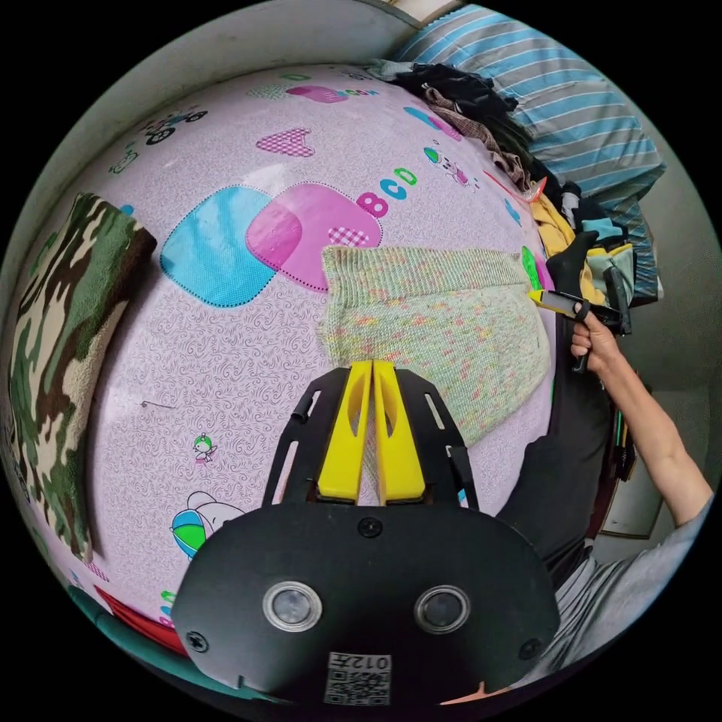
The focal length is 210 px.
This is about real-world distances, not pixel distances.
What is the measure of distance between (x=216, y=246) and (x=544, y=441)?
54.4 cm

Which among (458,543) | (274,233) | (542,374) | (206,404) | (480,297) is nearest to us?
(458,543)

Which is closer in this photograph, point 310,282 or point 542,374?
point 310,282

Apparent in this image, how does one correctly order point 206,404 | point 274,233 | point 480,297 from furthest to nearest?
point 480,297
point 274,233
point 206,404

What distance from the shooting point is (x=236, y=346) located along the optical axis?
6.35 inches

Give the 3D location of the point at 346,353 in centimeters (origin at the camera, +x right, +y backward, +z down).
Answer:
(-1.6, -18.9, -1.2)

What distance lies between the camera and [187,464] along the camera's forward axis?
13.4cm

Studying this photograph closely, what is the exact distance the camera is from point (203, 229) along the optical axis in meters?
0.148

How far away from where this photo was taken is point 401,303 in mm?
204

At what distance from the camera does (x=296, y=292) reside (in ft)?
0.604

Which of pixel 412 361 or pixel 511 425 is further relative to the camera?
pixel 511 425

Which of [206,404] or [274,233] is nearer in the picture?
[206,404]

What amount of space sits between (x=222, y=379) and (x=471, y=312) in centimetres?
26.9

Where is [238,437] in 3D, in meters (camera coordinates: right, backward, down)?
(-0.107, -0.156, 0.060)

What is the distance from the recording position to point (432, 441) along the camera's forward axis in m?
0.078

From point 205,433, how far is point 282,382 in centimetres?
8.2

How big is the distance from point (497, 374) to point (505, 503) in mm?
263

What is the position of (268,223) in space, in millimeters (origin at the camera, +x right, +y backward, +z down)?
(-98, -175, -146)

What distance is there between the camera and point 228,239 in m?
0.160

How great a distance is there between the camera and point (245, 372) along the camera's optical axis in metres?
0.163

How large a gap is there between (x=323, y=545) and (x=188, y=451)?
17.2cm

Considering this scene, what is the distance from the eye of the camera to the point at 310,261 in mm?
190

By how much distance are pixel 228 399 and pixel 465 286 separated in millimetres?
288
